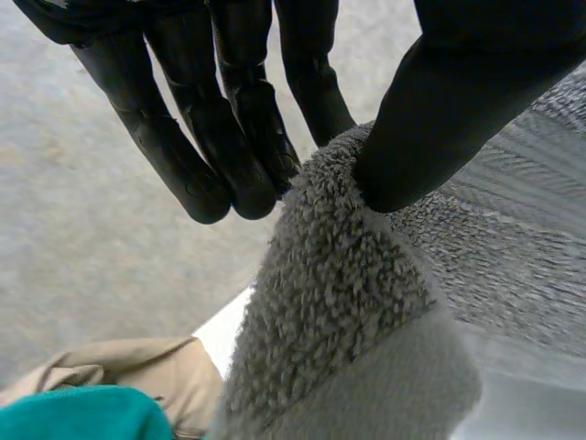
<question>Does pixel (80, 398) appear closer to the camera than pixel (166, 393) in this picture? Return a boolean.</question>
<answer>True</answer>
<question>Of the two, pixel (189, 223) and pixel (19, 412), which is closest to the camera?</question>
<answer>pixel (19, 412)</answer>
<question>what is distance of the tan cloth at (109, 366) to the camera
Give it in meters. Round it.</question>
<answer>0.42</answer>
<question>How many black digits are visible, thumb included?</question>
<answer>Five digits</answer>
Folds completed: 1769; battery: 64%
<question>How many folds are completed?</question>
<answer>1769 folds have been completed.</answer>
<question>how far between the tan cloth at (109, 366) and pixel (173, 240)
Give it in meters. Round it.</question>
<answer>0.29</answer>
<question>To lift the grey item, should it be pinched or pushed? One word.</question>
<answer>Pinched</answer>
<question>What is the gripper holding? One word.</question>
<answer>Towel</answer>
